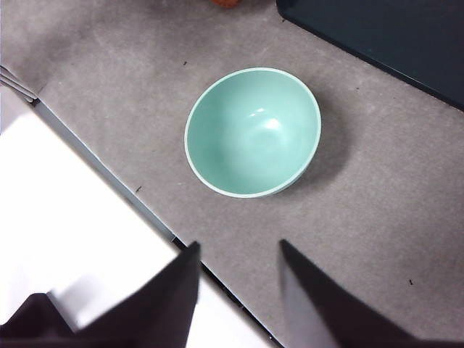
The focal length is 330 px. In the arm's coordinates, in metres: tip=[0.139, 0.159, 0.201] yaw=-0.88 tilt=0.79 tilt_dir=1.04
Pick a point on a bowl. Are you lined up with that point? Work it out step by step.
Bowl: pixel (253, 130)
Going straight down, the gripper lands at: (304, 276)
Gap right in the picture ≈ -0.042 m
Gap up in the picture ≈ 0.142 m
Picture right, in the arm's axes = (cos(yaw), sin(yaw)) = (cos(-0.88), sin(-0.88)) = (0.637, -0.771)
Picture up, in the arm's axes = (-sin(yaw), cos(yaw)) = (0.771, 0.637)
Move = gap right × picture right + gap up × picture up = -0.042 × (0.637, -0.771) + 0.142 × (0.771, 0.637) = (0.083, 0.123) m
Goal = tip + move = (0.139, 0.159) + (0.083, 0.123) = (0.222, 0.282) m
Distance to move = √(0.083² + 0.123²) = 0.148 m
Lined up (within 0.02 m)? 0.148 ≥ 0.02, so no
